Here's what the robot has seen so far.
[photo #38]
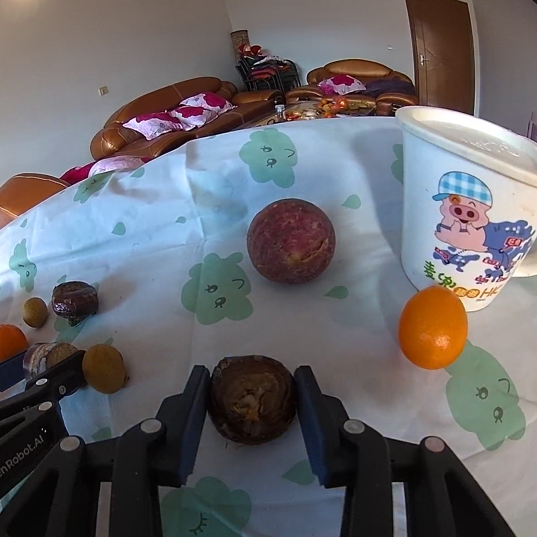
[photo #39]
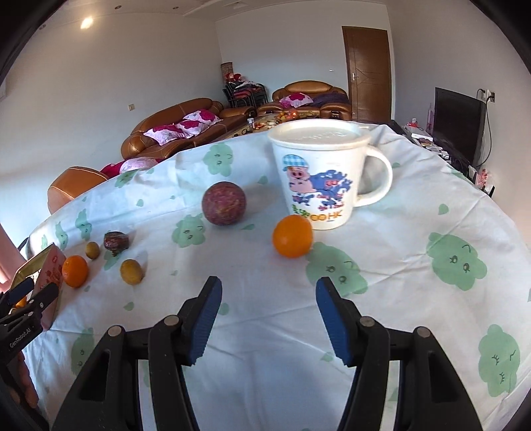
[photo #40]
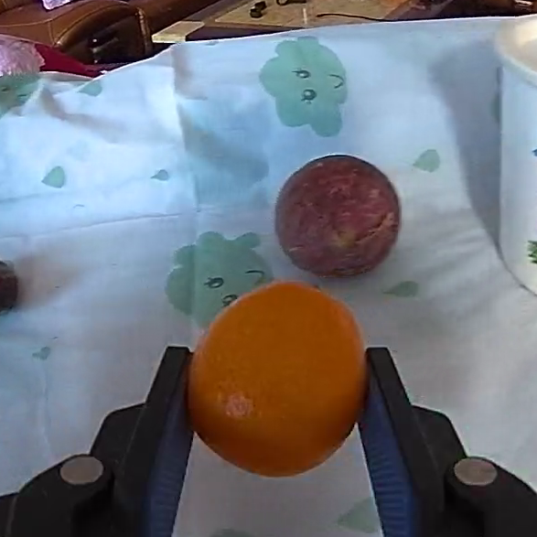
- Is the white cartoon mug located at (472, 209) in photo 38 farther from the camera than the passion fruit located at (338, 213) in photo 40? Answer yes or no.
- no
